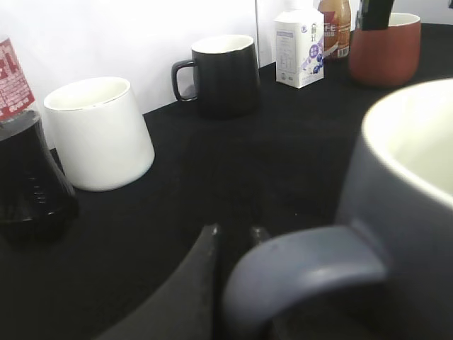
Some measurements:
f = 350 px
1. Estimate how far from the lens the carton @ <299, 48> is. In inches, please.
18.7 inches
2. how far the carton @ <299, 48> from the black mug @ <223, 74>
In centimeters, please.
12.7 centimeters
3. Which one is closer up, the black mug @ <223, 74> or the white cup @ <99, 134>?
The white cup
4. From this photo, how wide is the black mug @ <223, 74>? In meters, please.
0.110 meters
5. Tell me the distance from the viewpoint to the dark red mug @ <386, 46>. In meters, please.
0.439 meters
